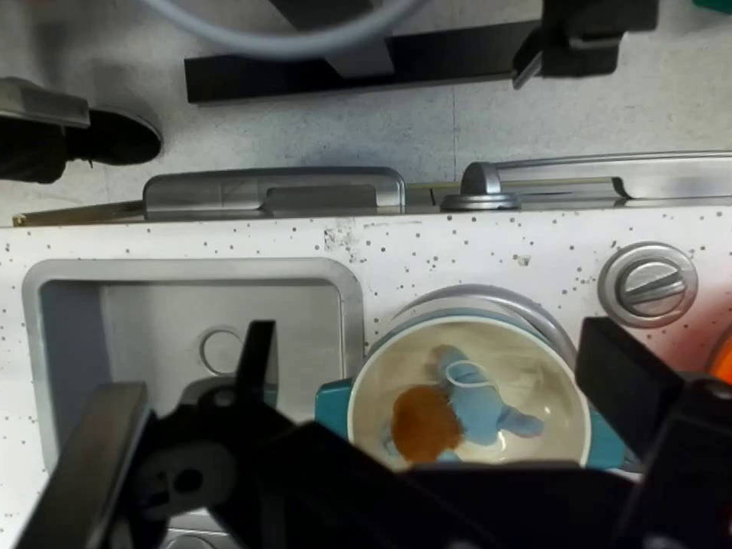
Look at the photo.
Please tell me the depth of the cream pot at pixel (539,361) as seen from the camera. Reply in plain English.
Approximately 30.2 cm.
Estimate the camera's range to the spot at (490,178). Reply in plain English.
Looks like 38.1 cm.
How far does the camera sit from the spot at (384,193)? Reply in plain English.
47.6 cm, roughly.
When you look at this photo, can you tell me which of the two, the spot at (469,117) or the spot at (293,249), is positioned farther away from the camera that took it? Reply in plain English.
The spot at (469,117) is deeper.
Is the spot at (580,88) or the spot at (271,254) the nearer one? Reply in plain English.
The spot at (271,254) is closest.
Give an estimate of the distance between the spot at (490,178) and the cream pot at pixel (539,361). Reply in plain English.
I'd say 13.7 cm.
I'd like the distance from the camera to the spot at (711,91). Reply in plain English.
Estimated at 85.6 cm.
